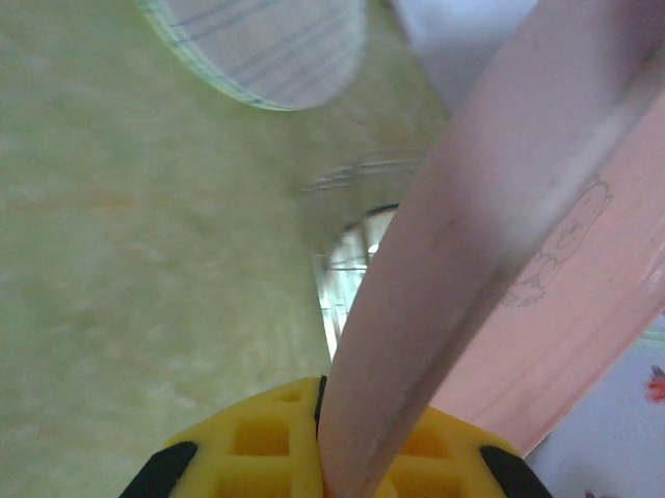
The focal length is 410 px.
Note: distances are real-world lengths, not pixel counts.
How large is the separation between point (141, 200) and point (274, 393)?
0.270 metres

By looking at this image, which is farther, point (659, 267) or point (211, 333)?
point (211, 333)

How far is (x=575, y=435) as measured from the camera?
2.654ft

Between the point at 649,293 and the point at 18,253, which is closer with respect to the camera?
the point at 649,293

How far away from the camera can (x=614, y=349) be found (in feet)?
0.574

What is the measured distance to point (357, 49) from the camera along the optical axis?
0.450 metres

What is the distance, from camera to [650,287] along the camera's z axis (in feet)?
0.548

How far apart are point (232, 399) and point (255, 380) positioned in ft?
0.087

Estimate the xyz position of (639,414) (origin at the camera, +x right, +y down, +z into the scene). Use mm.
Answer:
(583, 316, 768)

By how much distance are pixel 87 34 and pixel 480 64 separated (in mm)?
452

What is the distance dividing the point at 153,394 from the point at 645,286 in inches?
12.41

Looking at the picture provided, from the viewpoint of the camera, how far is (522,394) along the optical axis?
6.39 inches

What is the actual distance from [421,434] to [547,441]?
3.108ft

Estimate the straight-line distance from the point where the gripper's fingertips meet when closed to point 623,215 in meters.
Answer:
0.107

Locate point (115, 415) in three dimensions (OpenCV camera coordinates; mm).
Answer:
(-155, 120, 290)

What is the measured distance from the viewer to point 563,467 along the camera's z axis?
788 mm

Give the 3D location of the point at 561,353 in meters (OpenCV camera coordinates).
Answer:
(0.091, 0.042, 0.161)

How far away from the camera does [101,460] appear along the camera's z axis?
0.283 m

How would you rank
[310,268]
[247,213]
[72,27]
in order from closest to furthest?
[72,27] < [247,213] < [310,268]

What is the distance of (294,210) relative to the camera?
0.407 m

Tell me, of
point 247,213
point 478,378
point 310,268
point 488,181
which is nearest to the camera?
point 488,181

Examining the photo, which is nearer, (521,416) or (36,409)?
(521,416)

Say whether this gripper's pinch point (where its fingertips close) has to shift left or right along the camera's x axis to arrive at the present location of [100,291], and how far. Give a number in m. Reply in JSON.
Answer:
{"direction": "left", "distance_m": 0.165}

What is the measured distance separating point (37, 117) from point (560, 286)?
0.314 m

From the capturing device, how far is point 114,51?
297mm

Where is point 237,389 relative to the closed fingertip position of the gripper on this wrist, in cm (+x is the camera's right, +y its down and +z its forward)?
(-8.4, 9.4, 26.2)

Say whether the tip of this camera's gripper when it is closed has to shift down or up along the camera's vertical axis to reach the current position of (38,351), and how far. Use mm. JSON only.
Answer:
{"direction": "down", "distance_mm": 36}
